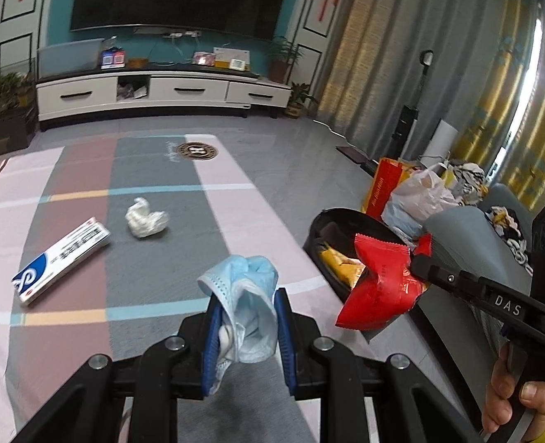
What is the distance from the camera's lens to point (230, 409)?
17.3cm

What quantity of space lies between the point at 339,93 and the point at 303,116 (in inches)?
19.03

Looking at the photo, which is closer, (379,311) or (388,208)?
(379,311)

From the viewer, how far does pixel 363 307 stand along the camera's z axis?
0.188 metres

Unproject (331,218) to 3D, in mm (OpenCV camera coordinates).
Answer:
(105, -6, 447)

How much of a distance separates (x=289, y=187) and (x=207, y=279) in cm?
124.8

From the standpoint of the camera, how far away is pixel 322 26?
6.470 ft

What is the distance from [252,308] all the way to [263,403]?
142mm

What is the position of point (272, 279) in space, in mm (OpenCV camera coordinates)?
(0, 28, 122)

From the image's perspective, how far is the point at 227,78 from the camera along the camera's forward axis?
1.704 m

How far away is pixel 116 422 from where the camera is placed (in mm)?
48

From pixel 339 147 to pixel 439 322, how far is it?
172.5 centimetres

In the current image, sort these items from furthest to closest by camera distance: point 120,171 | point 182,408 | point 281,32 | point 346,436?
point 281,32, point 120,171, point 182,408, point 346,436

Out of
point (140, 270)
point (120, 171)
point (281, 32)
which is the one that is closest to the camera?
point (140, 270)

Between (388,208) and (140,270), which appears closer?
(140,270)

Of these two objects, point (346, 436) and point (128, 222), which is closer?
point (346, 436)

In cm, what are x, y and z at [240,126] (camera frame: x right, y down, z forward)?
(-23.7, -73.7, 184.7)

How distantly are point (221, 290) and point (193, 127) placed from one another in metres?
1.752

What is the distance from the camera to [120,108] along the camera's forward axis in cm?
140.9

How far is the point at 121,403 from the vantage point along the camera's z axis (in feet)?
0.183

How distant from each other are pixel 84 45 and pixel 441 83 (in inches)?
100.46

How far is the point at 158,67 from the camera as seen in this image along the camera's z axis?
1.425 meters

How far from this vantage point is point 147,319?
0.212 m
